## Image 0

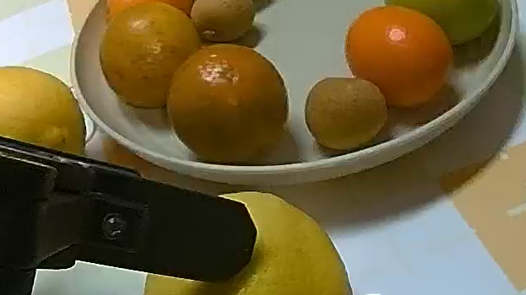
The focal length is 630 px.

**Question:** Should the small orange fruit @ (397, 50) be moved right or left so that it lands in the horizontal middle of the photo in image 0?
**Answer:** Left.

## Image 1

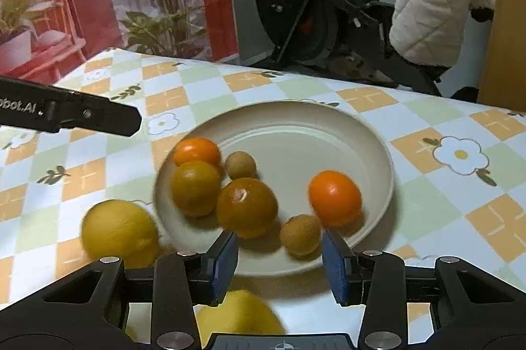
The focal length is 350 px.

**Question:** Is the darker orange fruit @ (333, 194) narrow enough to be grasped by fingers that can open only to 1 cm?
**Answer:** No.

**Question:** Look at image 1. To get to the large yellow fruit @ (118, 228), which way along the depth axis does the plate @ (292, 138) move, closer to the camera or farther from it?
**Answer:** Closer.

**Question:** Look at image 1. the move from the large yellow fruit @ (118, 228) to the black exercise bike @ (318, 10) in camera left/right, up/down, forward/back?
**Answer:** 24.1 cm right, 55.0 cm up and 92.8 cm forward.

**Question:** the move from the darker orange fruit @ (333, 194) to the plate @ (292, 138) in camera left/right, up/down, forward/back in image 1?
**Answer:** 2.6 cm left, 4.3 cm up and 9.7 cm forward.

